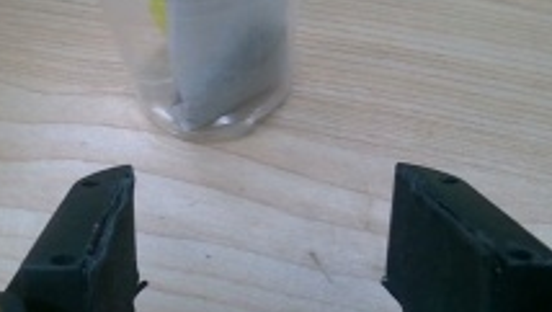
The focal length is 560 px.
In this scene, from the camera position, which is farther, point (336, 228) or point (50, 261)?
point (336, 228)

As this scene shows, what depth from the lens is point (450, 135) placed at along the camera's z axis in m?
0.167

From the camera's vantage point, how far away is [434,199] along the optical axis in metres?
0.088

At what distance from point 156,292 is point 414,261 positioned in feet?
0.231

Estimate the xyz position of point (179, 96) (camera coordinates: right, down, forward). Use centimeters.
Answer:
(-2.7, -1.6, 15.3)

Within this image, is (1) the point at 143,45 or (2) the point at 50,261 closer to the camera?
(2) the point at 50,261

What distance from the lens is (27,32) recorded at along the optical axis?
191mm

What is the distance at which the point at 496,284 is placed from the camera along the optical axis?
0.236 ft

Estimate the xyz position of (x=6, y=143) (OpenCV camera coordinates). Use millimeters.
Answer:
(-82, -4, 163)

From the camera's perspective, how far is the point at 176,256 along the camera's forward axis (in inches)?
5.63

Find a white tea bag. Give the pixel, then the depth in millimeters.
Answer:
(225,14), 134 millimeters

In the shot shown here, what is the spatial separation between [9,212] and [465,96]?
0.138 meters

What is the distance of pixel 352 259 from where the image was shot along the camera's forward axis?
0.473 ft

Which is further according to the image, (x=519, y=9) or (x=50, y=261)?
(x=519, y=9)

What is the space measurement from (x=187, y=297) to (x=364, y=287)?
0.044 m

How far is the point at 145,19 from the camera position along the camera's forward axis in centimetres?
13.2

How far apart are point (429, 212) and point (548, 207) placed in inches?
3.19

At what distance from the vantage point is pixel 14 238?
0.145m
